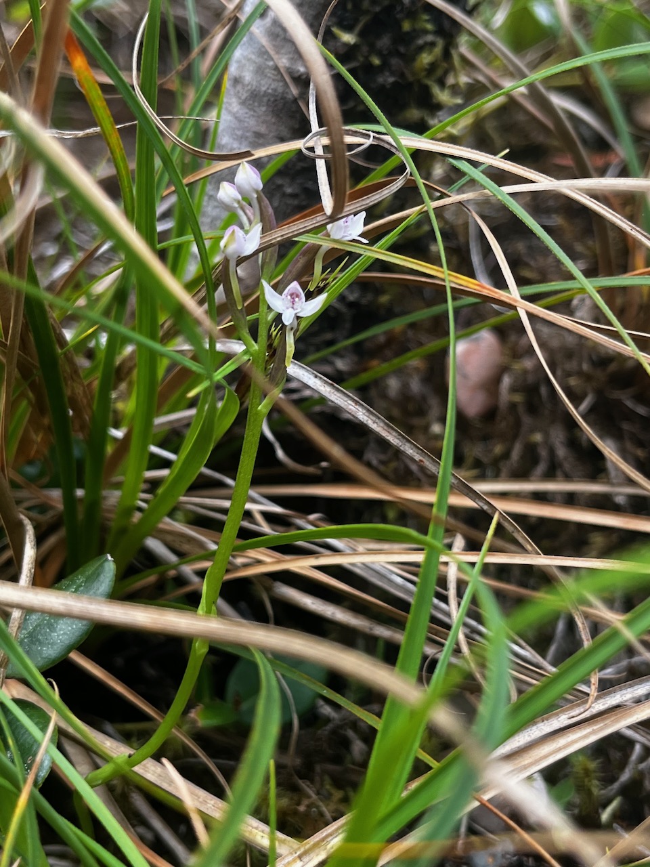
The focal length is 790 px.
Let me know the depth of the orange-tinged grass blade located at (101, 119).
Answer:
The orange-tinged grass blade located at (101, 119) has a depth from the camera of 0.180 m.
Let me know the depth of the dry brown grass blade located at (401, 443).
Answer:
The dry brown grass blade located at (401, 443) has a depth from the camera of 0.185 m.
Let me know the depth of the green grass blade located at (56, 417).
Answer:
The green grass blade located at (56, 417) has a depth from the camera of 0.200 m.
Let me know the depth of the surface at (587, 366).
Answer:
The surface at (587, 366) has a depth from the camera of 0.295 m.
